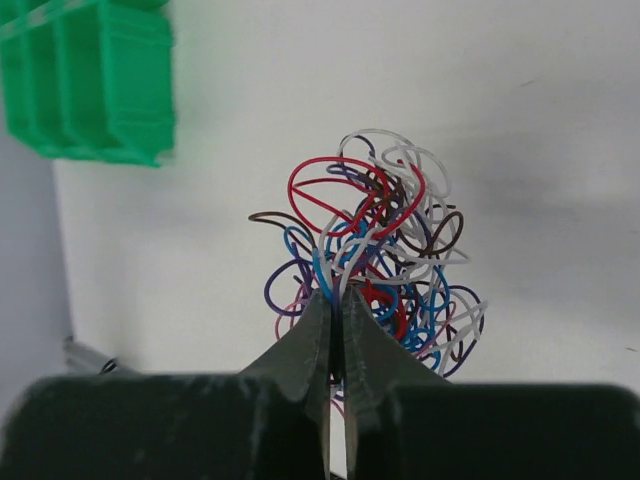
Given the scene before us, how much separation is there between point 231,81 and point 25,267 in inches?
24.70

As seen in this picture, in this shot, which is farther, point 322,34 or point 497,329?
point 322,34

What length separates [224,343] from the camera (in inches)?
20.63

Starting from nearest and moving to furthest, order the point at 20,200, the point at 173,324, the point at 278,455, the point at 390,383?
the point at 278,455, the point at 390,383, the point at 173,324, the point at 20,200

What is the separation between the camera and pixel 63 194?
0.771m

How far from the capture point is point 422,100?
0.318 metres

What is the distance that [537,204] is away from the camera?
275 mm

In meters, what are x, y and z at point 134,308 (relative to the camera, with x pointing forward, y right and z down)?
(0.663, -0.283, 0.103)

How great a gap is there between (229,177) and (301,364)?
0.418 meters

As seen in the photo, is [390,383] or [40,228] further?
[40,228]

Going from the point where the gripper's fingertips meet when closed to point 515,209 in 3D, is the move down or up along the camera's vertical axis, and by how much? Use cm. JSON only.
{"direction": "up", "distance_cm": 3.8}

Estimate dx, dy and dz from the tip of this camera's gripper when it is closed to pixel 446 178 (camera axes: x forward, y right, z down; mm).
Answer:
(163, 88, -63)

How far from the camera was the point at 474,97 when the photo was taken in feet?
0.962

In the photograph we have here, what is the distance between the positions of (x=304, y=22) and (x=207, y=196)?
8.82 inches

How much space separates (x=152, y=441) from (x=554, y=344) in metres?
0.305

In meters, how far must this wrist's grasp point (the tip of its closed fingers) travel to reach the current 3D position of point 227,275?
0.372

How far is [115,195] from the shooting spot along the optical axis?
645 millimetres

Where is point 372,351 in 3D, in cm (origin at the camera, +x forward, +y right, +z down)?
(8.6, 1.0, 2.2)

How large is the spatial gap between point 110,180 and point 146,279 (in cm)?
15.8

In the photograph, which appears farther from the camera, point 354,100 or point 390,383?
point 354,100

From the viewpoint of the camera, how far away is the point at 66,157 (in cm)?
64.5

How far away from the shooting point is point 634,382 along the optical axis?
250 millimetres

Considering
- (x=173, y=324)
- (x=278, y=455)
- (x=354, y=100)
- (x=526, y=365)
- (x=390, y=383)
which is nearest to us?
(x=278, y=455)

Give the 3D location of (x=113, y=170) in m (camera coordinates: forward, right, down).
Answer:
(0.636, -0.301, -0.102)

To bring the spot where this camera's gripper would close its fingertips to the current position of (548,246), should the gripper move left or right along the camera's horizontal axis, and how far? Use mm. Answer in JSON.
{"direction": "right", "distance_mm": 144}

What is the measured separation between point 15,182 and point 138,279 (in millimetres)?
368

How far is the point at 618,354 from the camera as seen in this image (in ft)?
0.833
